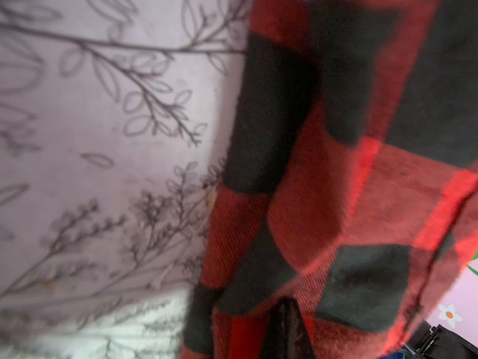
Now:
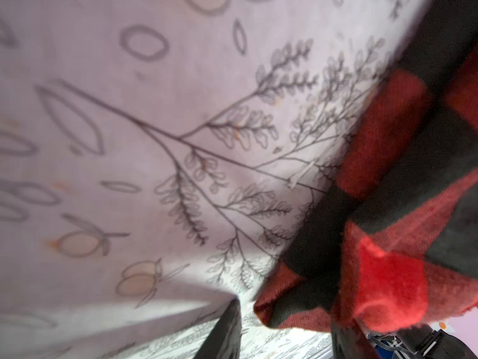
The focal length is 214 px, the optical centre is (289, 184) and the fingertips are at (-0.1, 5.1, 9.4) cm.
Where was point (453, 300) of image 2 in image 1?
[348, 355]
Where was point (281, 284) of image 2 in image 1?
out of view
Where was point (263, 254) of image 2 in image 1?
[158, 339]
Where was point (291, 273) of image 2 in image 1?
[190, 352]
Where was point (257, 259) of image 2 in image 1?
[153, 344]
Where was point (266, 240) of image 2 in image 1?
[154, 329]
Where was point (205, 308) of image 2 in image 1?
out of view
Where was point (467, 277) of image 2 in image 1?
[363, 331]
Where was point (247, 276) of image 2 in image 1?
out of view
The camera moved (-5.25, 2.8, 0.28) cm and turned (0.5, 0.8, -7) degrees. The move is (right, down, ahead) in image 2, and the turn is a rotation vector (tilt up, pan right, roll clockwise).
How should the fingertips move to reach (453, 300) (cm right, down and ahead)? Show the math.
Match in image 1: (348, 355)
Lens distortion: small
With the camera's turn undone = (348, 355) rotated by (-0.5, -0.8, 7) degrees = (324, 363)
Disparity in x = 324 − 453 = -129 px
Pixels from centre = 324 − 289 = 35 px
Depth = (focal length × move right − pixels from centre × move ahead) / disparity = (214 × (-5.25) − 35 × 0.28) / (-129) = (-1123.5 − 9.8) / (-129) = -1133.3 / (-129) = 8.8 cm
Right of the camera ≈ 6.7 cm
Down from the camera ≈ 4.4 cm
Offset = (right, down, depth) − fingertips = (6.7, 4.4, 8.8) − (-0.1, 5.1, 9.4) = (6.8, -0.7, -0.6) cm
Between the fingers? no
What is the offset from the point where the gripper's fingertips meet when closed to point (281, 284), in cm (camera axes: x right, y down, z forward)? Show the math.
Match in image 1: out of view, so can't triangulate
Estimated depth ≈ 9.2 cm
Right of the camera ≈ -0.3 cm
Down from the camera ≈ 4.0 cm
Offset = (right, down, depth) − fingertips = (-0.3, 4.0, 9.2) − (-0.1, 5.1, 9.4) = (-0.2, -1.1, -0.2) cm
Between the fingers? maybe
